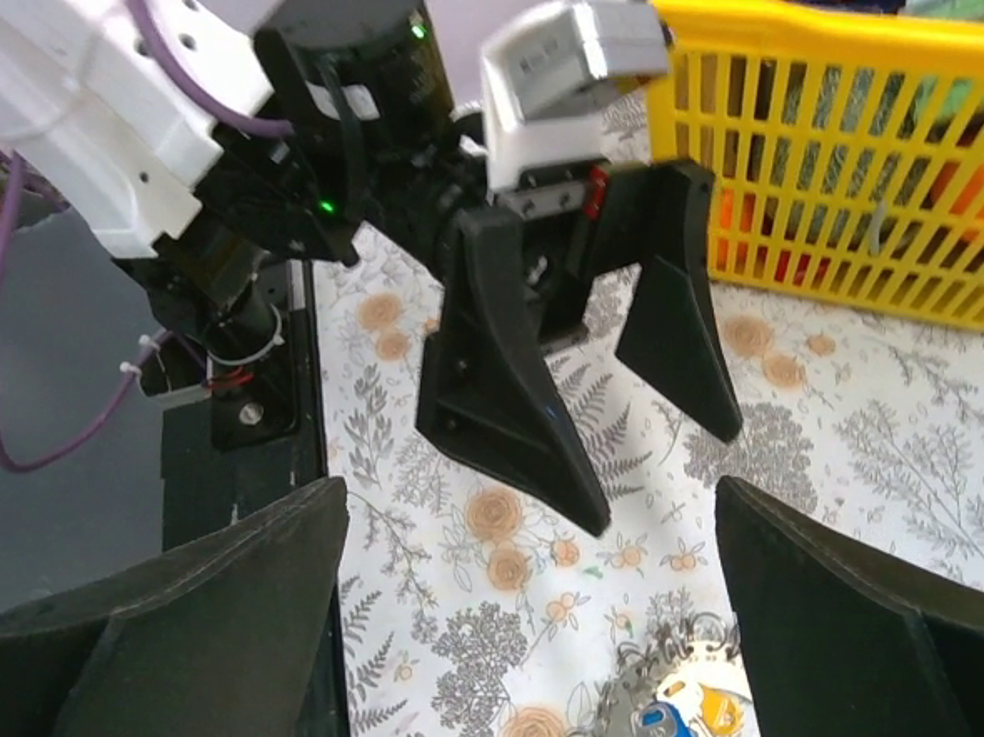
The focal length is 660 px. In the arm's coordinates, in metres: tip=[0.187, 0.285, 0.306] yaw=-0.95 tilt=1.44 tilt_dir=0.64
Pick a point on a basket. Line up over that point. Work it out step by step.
Basket: pixel (884, 154)
Going straight down, the gripper lands at: (584, 699)
Error right in the image ≈ 0.188 m
Error up in the image ≈ 0.259 m
Image right, in the arm's axes = (cos(yaw), sin(yaw)) = (cos(-0.95), sin(-0.95)) = (0.582, -0.813)
Image up, in the arm's axes = (-sin(yaw), cos(yaw)) = (0.813, 0.582)
Move = error right · image right + error up · image up = 0.188 · (0.582, -0.813) + 0.259 · (0.813, 0.582) = (0.320, -0.002) m
Target = tip + move = (0.187, 0.285) + (0.320, -0.002) = (0.507, 0.283) m
Length of the move = √(0.320² + (-0.002)²) = 0.320 m
Lined up before moving (within 0.02 m)? 0.320 ≥ 0.02, so no
